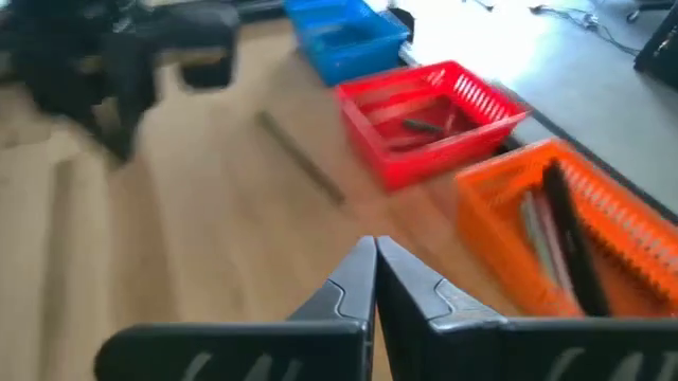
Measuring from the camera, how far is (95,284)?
0.247 meters

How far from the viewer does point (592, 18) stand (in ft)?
8.164

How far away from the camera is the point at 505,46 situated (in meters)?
2.192

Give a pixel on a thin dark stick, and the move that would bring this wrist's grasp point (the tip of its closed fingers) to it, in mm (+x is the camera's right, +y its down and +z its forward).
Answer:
(302, 159), offset (-53, -49, 228)

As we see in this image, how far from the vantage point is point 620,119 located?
5.712 feet

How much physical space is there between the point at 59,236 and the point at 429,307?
32.0 cm

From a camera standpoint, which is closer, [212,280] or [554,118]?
[212,280]

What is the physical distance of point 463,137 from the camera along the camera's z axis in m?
0.286

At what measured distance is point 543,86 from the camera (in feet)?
6.273

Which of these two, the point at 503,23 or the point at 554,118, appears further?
the point at 503,23

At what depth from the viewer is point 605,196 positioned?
259 millimetres

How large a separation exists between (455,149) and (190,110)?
28.4 centimetres

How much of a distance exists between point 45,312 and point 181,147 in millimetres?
172

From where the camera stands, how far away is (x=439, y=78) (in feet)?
1.217

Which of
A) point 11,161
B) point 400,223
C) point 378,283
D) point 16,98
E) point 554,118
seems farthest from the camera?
point 554,118

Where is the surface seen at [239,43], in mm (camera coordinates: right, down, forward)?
(-147, -204, 476)

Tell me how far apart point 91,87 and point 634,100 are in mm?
2421

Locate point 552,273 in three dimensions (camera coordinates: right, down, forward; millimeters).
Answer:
(160, 64, 263)
